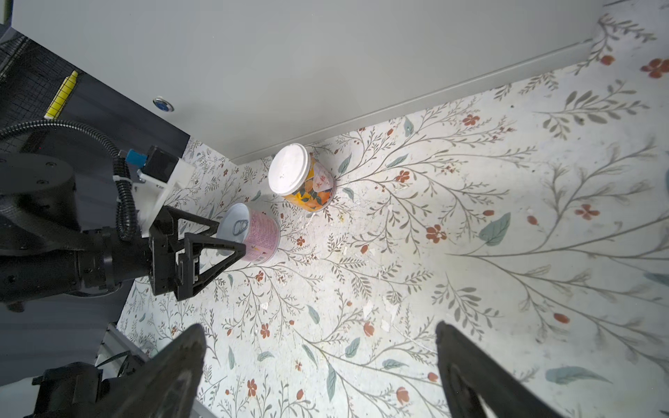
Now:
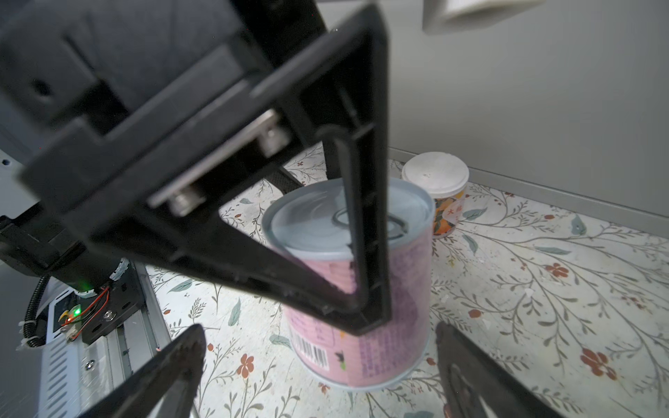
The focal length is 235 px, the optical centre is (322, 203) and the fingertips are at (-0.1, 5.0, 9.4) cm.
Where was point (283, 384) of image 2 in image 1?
[276, 382]
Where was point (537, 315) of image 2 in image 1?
[398, 222]
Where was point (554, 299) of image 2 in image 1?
[405, 202]
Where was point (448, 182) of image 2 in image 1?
[296, 172]
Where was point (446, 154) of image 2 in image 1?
[290, 146]
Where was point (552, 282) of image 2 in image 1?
[402, 189]
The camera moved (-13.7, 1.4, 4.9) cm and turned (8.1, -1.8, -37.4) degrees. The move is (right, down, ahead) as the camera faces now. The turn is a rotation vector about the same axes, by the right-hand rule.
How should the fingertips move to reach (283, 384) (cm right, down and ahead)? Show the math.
Same point in image 1: (276, 382)
Lens distortion: small, but non-square pixels can throw off triangulation
Depth by eye ~ 21.3 cm
Right of the camera ~ -3.5 cm
Down from the camera ~ 15.4 cm
From the fingertips = (right, down, depth) - fingertips = (-3.5, 15.4, 21.3) - (-0.1, 5.0, 9.4) = (-3.4, 10.4, 11.9) cm
Between the fingers? no
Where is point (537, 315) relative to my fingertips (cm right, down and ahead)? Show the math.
Same point in image 1: (398, 222)
Lens distortion: small
Corrected for the turn = (398, 222) rotated by (-8.1, 1.8, 37.4) degrees = (369, 301)
Shift in x = 369 - 537 = -168 px
Pixels from centre = 369 - 322 = 47 px
Depth = (focal length * move right - pixels from centre * move ahead) / shift = (235 * (-13.7) - 47 * 4.9) / (-168) = (-3219.5 - 230.3) / (-168) = -3449.8 / (-168) = 20.5 cm
Right of the camera ~ 18.8 cm
Down from the camera ~ 9.1 cm
From the fingertips = (right, down, depth) - fingertips = (18.8, 9.1, 20.5) - (-0.1, 5.0, 9.4) = (18.9, 4.1, 11.1) cm
Between the fingers? no
